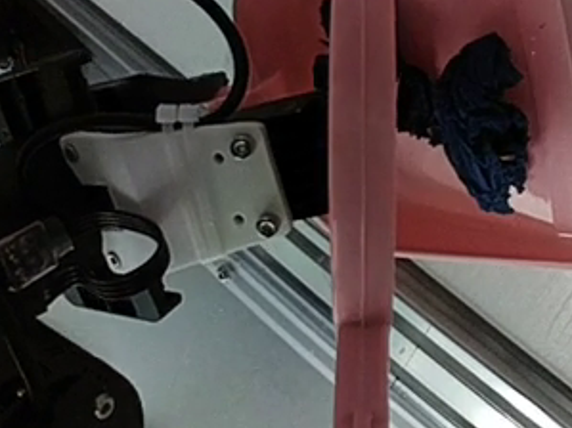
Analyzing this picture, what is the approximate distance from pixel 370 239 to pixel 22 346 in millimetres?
90

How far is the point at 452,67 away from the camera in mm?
236

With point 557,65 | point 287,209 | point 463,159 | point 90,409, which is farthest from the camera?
point 463,159

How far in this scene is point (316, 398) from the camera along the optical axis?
396 millimetres

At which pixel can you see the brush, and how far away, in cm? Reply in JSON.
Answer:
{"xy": [358, 211], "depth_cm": 9.6}

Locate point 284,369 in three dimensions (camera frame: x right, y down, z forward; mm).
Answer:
(-2, 98, 408)

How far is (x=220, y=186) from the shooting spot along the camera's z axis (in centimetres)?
19.3

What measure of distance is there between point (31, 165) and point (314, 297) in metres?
0.192

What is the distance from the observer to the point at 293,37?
264 mm

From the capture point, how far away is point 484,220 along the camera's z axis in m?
0.258

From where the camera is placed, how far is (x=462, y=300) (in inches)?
12.10

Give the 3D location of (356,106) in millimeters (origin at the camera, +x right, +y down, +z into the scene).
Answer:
(11, -16, 98)

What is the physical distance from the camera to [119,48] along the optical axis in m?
0.411

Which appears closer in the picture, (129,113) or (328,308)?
(129,113)

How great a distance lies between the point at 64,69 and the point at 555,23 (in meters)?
0.172

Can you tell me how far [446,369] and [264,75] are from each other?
6.54 inches

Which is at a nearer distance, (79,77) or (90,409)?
(90,409)

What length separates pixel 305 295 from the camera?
1.189 ft
